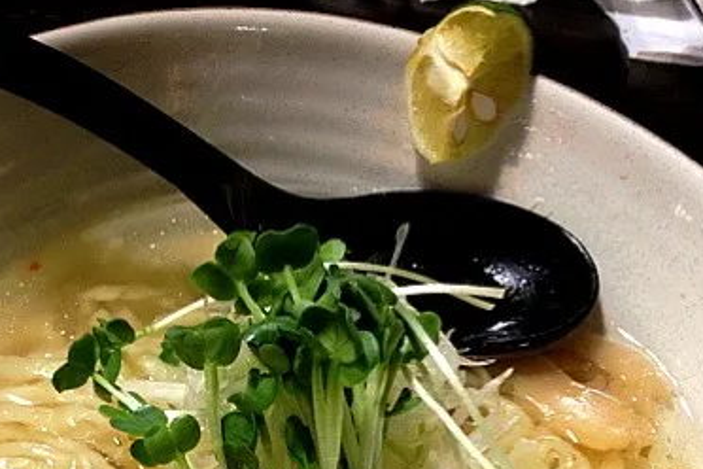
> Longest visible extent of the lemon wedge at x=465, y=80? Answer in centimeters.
around 3.0 cm
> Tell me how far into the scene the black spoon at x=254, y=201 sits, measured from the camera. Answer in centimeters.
Approximately 30.6 cm.
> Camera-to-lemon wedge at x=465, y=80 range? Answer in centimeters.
Roughly 29.5 cm from the viewpoint.
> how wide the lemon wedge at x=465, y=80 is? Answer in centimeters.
Around 2.0 cm across.
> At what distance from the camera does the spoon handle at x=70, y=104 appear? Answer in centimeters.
About 29.7 cm.
